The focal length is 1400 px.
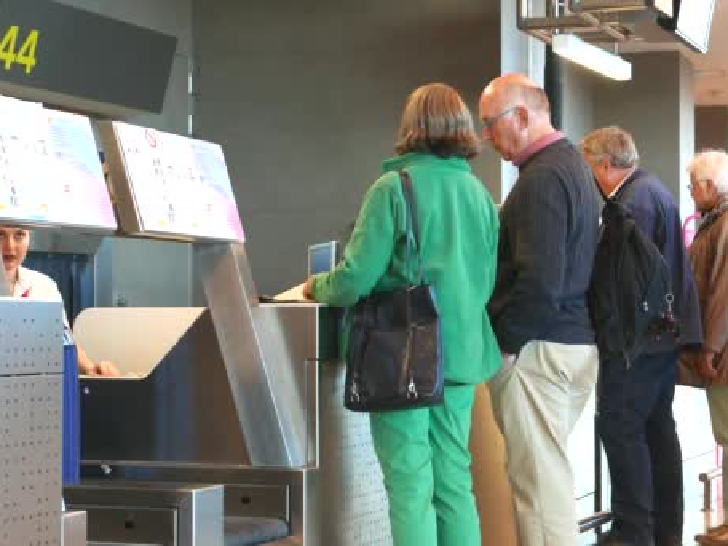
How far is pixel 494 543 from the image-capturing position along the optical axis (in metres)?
4.46

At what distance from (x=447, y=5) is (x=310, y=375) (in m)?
4.48

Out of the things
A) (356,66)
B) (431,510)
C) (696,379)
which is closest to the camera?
(431,510)

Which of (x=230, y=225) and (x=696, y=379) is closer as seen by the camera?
(x=230, y=225)

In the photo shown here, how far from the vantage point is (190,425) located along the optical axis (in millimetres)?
3822

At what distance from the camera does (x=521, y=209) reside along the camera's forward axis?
3978 millimetres

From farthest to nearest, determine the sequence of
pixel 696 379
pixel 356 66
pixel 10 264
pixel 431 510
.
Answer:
pixel 356 66 → pixel 696 379 → pixel 10 264 → pixel 431 510

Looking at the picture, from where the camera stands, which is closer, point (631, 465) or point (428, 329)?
point (428, 329)

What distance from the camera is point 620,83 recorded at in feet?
35.7

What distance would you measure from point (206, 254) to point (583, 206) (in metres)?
1.10

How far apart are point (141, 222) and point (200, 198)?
33 cm

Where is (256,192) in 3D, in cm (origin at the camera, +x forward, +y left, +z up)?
(823, 63, 47)

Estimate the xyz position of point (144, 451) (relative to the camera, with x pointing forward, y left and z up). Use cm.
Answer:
(386, 60, -49)

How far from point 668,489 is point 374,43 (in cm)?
375

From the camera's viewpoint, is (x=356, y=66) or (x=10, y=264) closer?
(x=10, y=264)

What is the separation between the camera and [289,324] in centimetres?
377

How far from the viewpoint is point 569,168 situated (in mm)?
4017

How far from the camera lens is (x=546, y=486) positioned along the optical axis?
13.1ft

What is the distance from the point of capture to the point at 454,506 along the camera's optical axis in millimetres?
3562

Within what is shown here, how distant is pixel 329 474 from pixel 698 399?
4932 mm

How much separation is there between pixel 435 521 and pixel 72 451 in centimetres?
96

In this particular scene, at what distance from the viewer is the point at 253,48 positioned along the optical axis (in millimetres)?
8203

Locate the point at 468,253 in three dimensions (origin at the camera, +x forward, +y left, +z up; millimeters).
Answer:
(3622, -271, 52)
